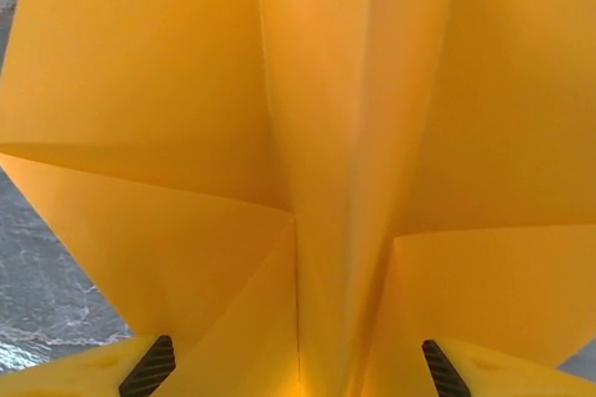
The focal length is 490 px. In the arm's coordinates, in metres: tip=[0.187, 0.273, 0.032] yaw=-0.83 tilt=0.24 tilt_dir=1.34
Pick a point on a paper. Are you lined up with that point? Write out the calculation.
Paper: pixel (424, 78)
Going straight down, the gripper lands at: (299, 348)
Error right in the picture ≈ 0.022 m
Error up in the picture ≈ 0.052 m
Picture right, in the arm's axes = (cos(yaw), sin(yaw)) = (cos(-0.83), sin(-0.83)) = (0.675, -0.738)
Picture up, in the arm's axes = (-sin(yaw), cos(yaw)) = (0.738, 0.675)
Move = error right × picture right + error up × picture up = 0.022 × (0.675, -0.738) + 0.052 × (0.738, 0.675) = (0.053, 0.019) m
New position = tip + move = (0.187, 0.273) + (0.053, 0.019) = (0.240, 0.292) m
Distance to move = √(0.053² + 0.019²) = 0.056 m
Lined up (within 0.02 m)? 0.056 ≥ 0.02, so no
